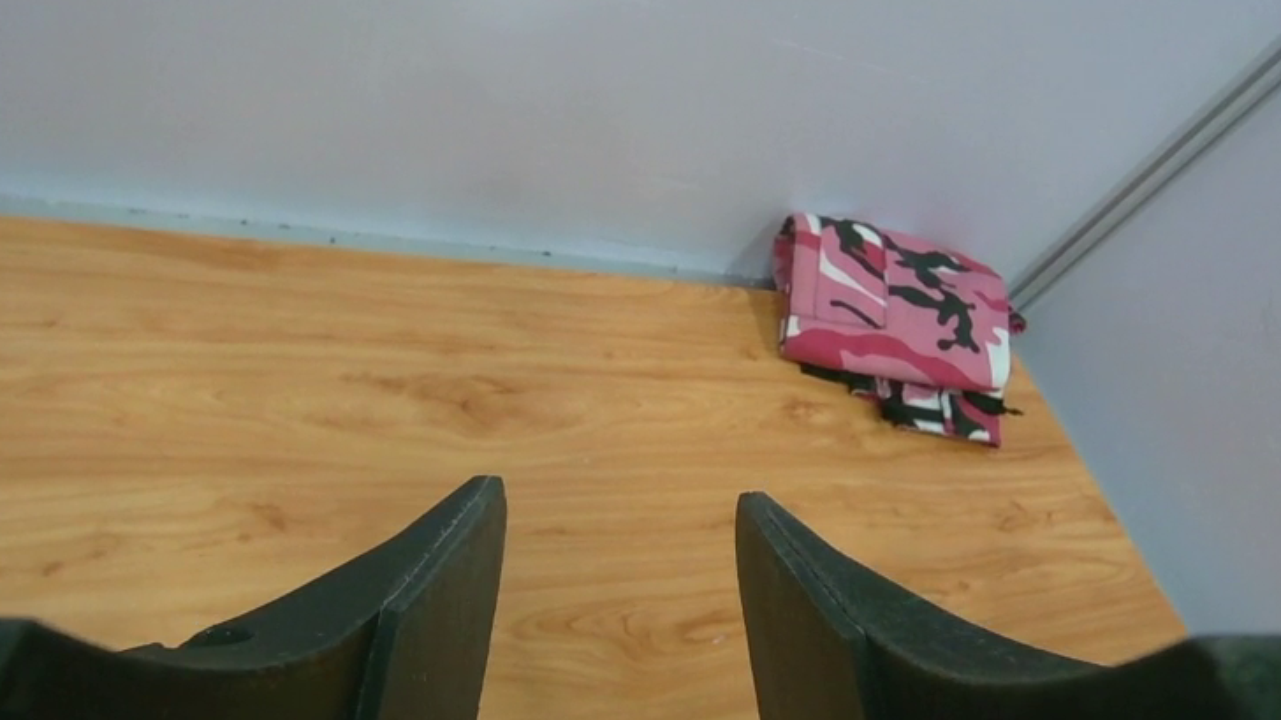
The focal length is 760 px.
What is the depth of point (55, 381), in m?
0.468
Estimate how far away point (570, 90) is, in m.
0.588
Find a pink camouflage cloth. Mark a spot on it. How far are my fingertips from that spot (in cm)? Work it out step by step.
Where the fingertips would meet: at (617, 502), depth ≈ 14.9 cm
Pink camouflage cloth: at (900, 321), depth ≈ 73.6 cm
Forward = object depth - fingertip depth = 73.6 - 14.9 = 58.7 cm
Right of the fingertips ≈ 27.2 cm
Down from the fingertips ≈ -10.2 cm
Total distance = √(forward² + right² + down²) = √(58.7² + 27.2² + (-10.2)²) = 65.5 cm
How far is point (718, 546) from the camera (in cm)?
58.5
